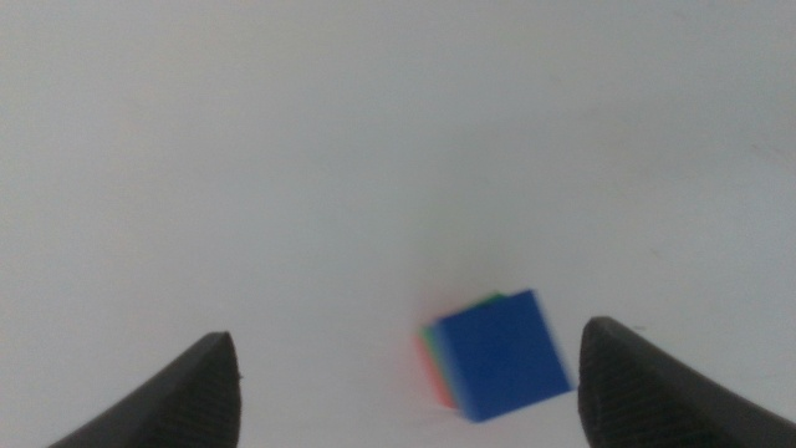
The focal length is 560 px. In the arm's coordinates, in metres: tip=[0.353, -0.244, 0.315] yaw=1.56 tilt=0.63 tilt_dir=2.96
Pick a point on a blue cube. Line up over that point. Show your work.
Blue cube: at (504, 355)
Spot straight below the gripper: (360, 371)
Gap right in the picture ~ 0.063 m
Gap up in the picture ~ 0.006 m
Picture right, in the arm's axes = (cos(yaw), sin(yaw)) = (cos(1.56), sin(1.56)) = (0.011, 1.000)
Picture up, in the arm's axes = (-sin(yaw), cos(yaw)) = (-1.000, 0.011)
Move = gap right * picture right + gap up * picture up = 0.063 * (0.011, 1.000) + 0.006 * (-1.000, 0.011) = (-0.005, 0.063) m
Goal = tip + move = (0.353, -0.244) + (-0.005, 0.063) = (0.348, -0.181) m
Distance to move = sqrt((-0.005)**2 + 0.063**2) = 0.063 m
Already lined up (within 0.02 m)? 0.063 >= 0.02, so no
